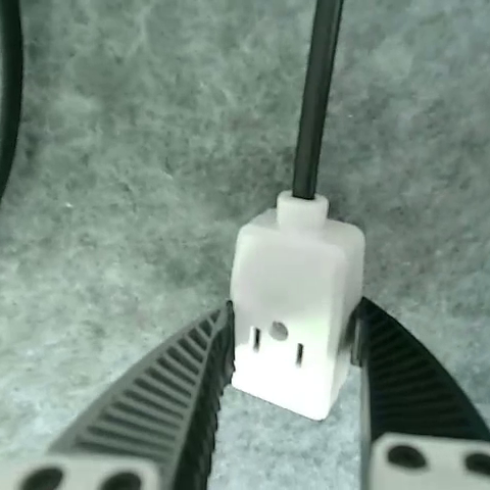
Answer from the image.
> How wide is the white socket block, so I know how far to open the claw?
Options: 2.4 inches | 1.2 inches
1.2 inches
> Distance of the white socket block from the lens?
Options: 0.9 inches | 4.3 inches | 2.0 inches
4.3 inches
